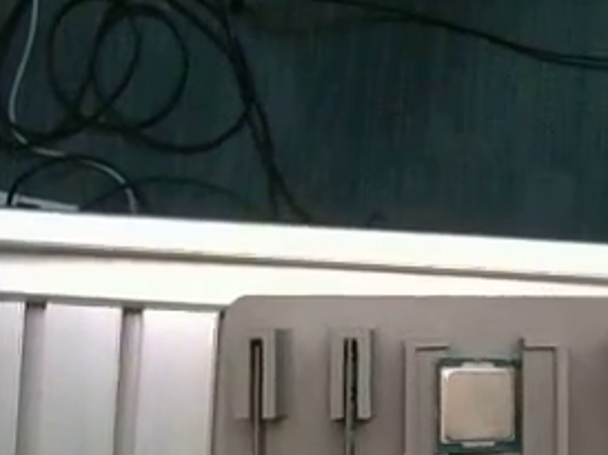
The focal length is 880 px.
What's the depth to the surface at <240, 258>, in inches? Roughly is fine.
Approximately 15 inches.
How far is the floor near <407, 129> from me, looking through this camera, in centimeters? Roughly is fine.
Approximately 124 centimeters.
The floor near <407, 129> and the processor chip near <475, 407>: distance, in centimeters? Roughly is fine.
Approximately 93 centimeters.
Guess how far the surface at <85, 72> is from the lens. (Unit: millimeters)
Approximately 1322 millimeters.
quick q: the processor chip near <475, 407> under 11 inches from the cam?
Nope.
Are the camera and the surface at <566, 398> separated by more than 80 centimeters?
Nope.
